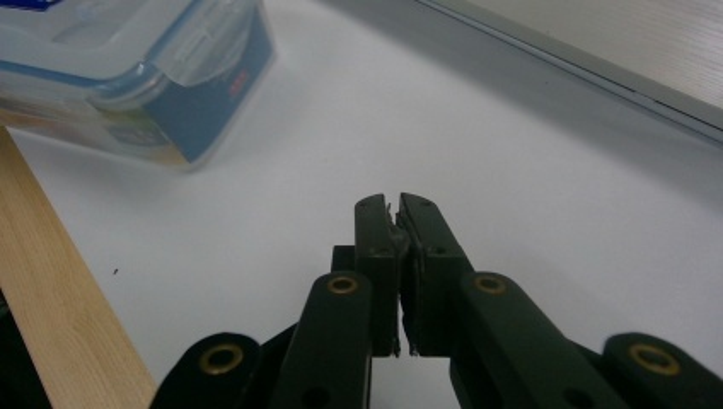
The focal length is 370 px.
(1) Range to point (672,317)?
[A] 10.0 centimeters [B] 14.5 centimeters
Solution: B
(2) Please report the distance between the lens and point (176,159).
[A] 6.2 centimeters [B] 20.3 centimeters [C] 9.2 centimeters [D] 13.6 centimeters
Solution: B
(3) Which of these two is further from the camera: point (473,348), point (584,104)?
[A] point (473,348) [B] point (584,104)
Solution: B
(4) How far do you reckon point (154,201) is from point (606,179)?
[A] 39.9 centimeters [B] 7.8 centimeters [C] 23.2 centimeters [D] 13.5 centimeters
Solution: C
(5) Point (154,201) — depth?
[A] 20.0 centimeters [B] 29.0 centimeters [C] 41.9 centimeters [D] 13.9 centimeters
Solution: A
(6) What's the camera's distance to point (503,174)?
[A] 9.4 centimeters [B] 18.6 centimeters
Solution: B
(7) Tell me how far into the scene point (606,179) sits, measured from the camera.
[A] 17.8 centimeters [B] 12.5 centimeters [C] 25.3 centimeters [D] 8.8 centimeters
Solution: A
